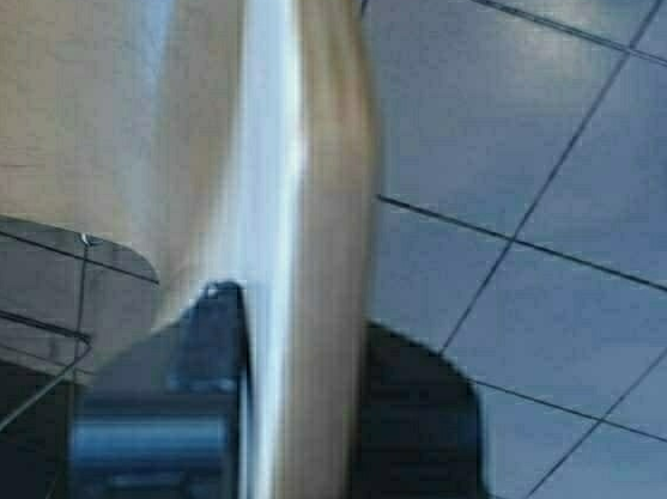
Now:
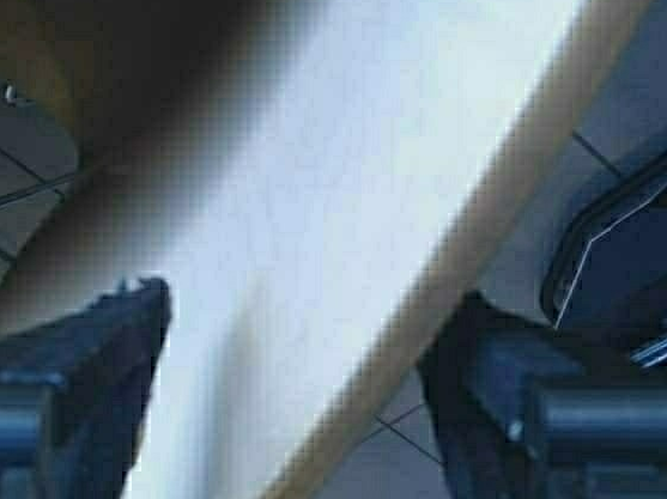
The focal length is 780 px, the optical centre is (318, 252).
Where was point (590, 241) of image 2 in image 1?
out of view
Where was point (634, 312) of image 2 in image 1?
out of view
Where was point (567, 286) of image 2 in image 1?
out of view
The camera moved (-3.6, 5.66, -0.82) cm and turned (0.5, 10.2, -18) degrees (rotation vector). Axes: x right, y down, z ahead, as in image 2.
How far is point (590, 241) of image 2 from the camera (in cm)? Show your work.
In image 1: out of view, so can't triangulate
Depth ~ 104.1 cm
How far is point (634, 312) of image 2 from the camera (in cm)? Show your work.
In image 1: out of view, so can't triangulate
Depth ~ 108.8 cm
